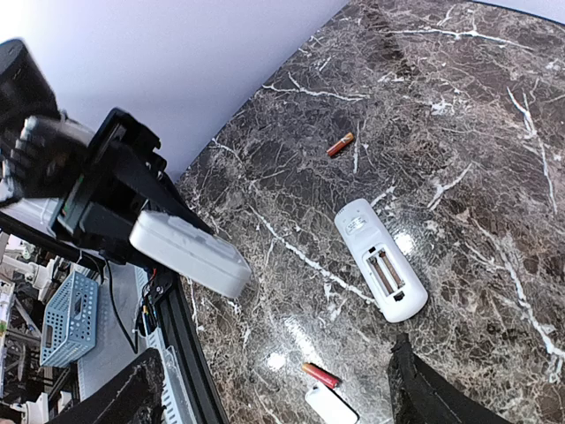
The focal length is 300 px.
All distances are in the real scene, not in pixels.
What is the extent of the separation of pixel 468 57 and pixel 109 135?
436mm

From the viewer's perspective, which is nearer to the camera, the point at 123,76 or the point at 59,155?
the point at 59,155

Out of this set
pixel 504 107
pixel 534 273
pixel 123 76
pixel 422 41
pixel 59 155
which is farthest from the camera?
pixel 123 76

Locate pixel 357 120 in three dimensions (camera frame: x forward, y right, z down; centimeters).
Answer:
(40.2, 11.8, -12.9)

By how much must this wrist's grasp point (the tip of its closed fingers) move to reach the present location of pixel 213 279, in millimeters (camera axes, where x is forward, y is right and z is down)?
(29, -26, -24)

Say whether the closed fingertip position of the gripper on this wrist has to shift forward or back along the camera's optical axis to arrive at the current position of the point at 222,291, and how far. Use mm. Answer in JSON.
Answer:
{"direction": "forward", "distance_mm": 31}

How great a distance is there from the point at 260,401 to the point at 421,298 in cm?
21.4

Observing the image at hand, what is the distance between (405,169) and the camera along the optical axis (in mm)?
324

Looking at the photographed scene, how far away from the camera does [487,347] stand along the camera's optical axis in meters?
0.195

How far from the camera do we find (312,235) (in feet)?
1.211

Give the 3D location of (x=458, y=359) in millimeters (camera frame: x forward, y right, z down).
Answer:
(207, 160, 127)

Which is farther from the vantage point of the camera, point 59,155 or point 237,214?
point 237,214

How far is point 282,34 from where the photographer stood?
0.612m

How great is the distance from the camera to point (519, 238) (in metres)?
0.213

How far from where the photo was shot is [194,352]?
40.2 centimetres

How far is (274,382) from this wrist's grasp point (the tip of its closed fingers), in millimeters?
256

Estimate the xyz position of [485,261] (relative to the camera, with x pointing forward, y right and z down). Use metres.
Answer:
(0.228, 0.194, 0.044)

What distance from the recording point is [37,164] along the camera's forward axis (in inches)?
4.02

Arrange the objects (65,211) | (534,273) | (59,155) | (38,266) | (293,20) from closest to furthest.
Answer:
1. (59,155)
2. (65,211)
3. (534,273)
4. (293,20)
5. (38,266)

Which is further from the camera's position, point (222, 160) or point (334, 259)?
point (222, 160)

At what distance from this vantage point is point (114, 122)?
0.591 feet

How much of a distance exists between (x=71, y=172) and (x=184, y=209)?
0.075m

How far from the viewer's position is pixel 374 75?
1.378 feet

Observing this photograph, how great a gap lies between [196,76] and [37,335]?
3441 millimetres

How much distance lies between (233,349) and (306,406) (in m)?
0.129

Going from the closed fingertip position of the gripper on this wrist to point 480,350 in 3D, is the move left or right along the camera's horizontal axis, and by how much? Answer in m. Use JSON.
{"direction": "right", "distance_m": 0.176}

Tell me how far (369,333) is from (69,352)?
2.433 feet
